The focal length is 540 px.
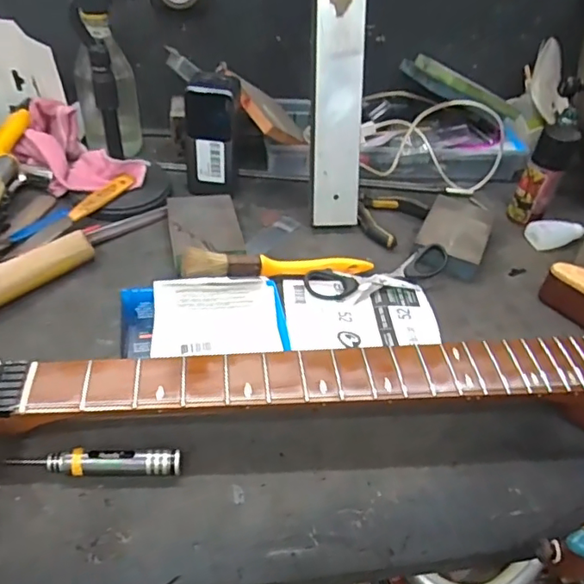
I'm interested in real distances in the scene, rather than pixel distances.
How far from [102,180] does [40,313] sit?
0.582ft

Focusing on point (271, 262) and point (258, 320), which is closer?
point (258, 320)

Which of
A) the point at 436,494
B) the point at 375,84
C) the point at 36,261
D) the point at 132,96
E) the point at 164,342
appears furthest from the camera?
the point at 375,84

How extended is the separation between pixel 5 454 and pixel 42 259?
184 mm

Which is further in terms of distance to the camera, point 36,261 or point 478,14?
point 478,14

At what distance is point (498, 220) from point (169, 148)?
1.368ft

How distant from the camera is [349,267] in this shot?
1.818ft

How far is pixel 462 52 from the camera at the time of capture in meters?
0.732

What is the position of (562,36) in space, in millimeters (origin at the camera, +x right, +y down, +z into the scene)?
(359, -339, 723)

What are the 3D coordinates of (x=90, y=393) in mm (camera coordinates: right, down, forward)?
(-139, 69, 374)

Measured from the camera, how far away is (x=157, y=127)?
0.726 meters

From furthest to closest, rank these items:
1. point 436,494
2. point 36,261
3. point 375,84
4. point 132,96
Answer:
point 375,84 > point 132,96 > point 36,261 > point 436,494

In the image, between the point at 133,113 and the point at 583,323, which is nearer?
the point at 583,323

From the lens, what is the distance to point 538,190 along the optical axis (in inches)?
24.78

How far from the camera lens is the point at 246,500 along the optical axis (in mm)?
379

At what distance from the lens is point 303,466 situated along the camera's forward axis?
0.402 metres

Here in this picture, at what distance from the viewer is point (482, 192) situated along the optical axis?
27.67 inches

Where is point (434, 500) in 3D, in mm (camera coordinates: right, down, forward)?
(102, 150, 392)

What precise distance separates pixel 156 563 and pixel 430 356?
0.800 ft

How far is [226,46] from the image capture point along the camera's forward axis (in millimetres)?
674

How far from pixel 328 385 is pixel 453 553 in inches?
5.48

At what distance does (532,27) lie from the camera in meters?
0.729

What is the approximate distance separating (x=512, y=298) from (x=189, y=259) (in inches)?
12.93
